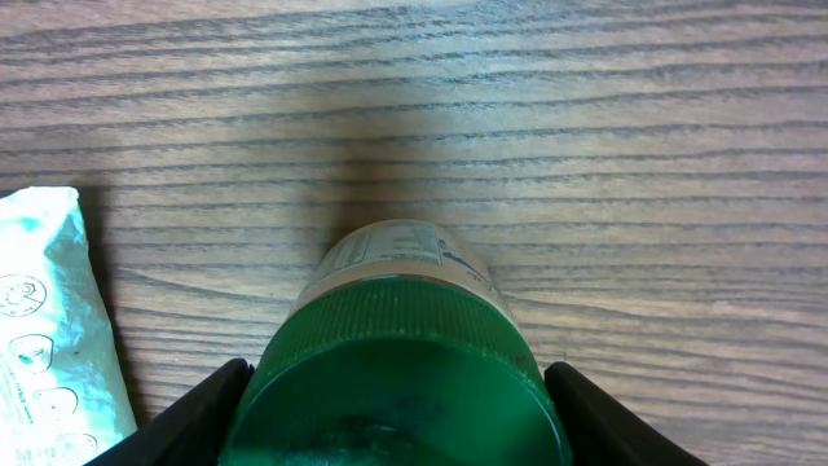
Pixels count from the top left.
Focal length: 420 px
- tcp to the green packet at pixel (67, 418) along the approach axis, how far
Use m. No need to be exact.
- 0.03 m more.
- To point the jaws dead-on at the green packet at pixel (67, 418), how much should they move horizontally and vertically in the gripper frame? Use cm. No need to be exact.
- Go 11 cm left and 4 cm down.
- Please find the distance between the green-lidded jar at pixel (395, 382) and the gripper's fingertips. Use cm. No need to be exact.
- Distance is 3 cm.
